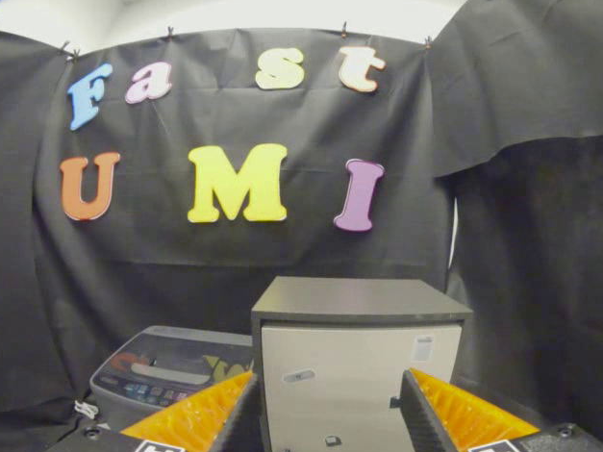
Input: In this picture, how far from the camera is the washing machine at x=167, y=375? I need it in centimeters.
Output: about 61.0 cm
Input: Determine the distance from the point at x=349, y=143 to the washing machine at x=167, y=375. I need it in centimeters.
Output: about 91.0 cm
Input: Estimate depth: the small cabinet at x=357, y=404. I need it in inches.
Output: about 19.1 in
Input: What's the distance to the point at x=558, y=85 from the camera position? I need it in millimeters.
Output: about 400 mm
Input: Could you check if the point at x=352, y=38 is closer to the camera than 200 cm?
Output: yes
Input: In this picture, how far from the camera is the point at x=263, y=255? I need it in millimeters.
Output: about 932 mm
